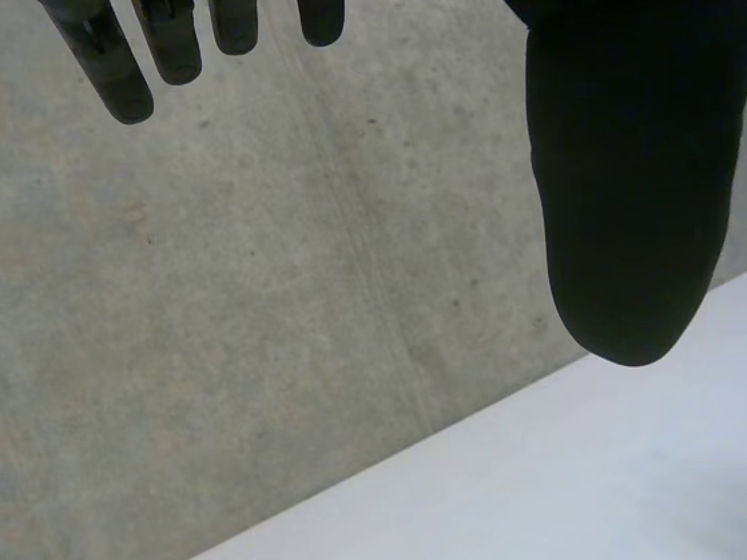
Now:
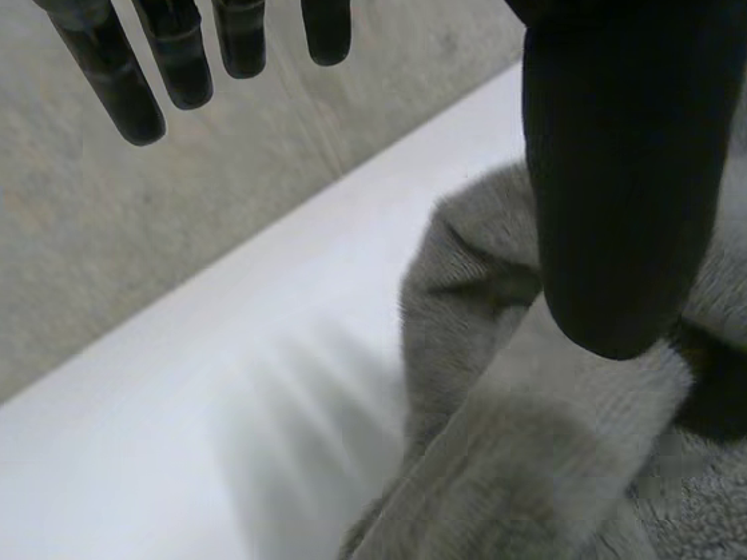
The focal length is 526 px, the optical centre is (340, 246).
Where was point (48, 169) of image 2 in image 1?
[191, 401]
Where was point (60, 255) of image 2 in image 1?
[181, 475]
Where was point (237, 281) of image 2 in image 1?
[325, 535]
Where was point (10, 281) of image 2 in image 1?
[137, 491]
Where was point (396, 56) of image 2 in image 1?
[491, 333]
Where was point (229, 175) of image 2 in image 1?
[332, 422]
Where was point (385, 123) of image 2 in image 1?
[476, 390]
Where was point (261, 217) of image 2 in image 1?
[353, 463]
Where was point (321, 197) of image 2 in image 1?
[410, 454]
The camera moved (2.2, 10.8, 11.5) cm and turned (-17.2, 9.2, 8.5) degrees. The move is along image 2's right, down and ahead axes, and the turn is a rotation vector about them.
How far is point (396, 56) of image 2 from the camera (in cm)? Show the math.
Same point in image 1: (491, 333)
Lens distortion: small
With the camera's turn undone = (491, 333) rotated by (17.2, -9.2, -8.5) degrees = (402, 157)
Shift in y = 157 - 56 = 101 px
Pixels from centre = 157 - 246 = -89 px
Depth = (focal length * move down - pixels from centre * move ahead) / shift = (526 * 10.8 - (-89) * 11.5) / 101 = (5680.8 - (-1023.5)) / 101 = 6704.3 / 101 = 66.4 cm
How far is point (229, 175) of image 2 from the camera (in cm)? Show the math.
Same point in image 1: (332, 422)
Lens distortion: small
With the camera's turn undone = (332, 422) rotated by (17.2, -9.2, -8.5) degrees = (263, 265)
Shift in y = 265 - 175 = 90 px
Pixels from centre = 265 - 246 = 19 px
Depth = (focal length * move down - pixels from centre * move ahead) / shift = (526 * 10.8 - 19 * 11.5) / 90 = (5680.8 - 218.5) / 90 = 5462.3 / 90 = 60.7 cm
